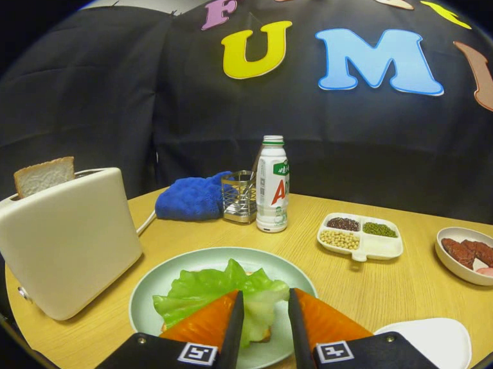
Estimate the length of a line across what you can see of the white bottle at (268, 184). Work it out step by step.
Real size ≈ 6.2 cm
Edges: (255, 184), (288, 184)
Size in the image = 288 − 255 = 33 px
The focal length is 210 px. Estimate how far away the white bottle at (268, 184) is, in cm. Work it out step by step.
Distance = focal length × real size ÷ size in the image = 210 × 6.2 ÷ 33 = 39.5 cm
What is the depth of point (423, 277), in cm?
24.4
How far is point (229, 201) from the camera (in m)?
0.44
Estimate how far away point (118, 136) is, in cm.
73.6
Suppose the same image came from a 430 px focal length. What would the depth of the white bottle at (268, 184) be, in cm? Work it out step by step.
Distance = focal length × real size ÷ size in the image = 430 × 6.2 ÷ 33 = 80.8 cm
